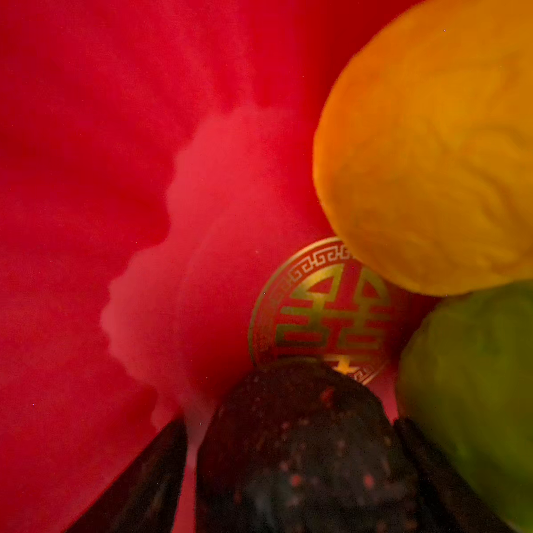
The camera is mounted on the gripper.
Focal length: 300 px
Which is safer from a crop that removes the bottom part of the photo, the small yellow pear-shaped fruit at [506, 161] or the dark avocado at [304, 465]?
The small yellow pear-shaped fruit.
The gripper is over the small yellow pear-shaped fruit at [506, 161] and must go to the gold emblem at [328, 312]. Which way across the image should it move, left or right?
Left.
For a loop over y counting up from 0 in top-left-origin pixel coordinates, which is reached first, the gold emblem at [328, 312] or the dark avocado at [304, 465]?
The gold emblem.
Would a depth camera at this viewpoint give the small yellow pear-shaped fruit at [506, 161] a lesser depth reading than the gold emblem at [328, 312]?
Yes.
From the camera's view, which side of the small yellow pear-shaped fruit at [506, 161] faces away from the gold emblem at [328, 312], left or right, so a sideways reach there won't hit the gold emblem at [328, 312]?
Right.
